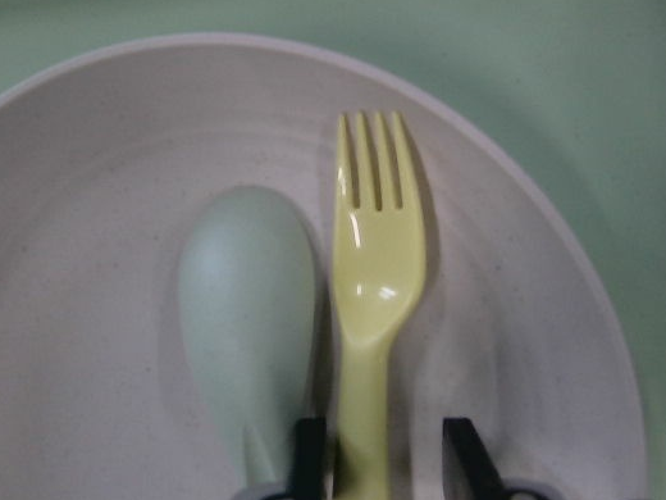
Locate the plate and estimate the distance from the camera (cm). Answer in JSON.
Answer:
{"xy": [82, 357], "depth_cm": 17.1}

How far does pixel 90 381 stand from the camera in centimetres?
17.1

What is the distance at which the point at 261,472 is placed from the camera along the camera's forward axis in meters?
0.15

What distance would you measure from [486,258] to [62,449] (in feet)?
0.43

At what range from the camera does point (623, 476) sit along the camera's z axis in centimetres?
15.3

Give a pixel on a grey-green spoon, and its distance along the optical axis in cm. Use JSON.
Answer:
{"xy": [249, 292], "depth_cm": 15.5}

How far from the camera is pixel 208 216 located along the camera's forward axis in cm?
16.1

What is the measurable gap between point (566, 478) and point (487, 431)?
2.3 centimetres

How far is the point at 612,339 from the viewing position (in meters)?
0.15

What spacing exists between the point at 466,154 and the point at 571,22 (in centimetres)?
4.7

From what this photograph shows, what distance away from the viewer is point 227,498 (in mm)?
167

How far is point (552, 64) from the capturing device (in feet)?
0.51

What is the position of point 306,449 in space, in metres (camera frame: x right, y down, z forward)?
(-0.006, 0.047, 0.140)

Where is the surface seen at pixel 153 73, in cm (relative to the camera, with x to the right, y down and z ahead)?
(-4.4, -4.3, 14.4)

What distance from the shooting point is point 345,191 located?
0.15 m

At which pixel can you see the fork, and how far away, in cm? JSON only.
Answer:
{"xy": [369, 254], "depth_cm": 15.4}

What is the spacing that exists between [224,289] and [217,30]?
0.07 metres
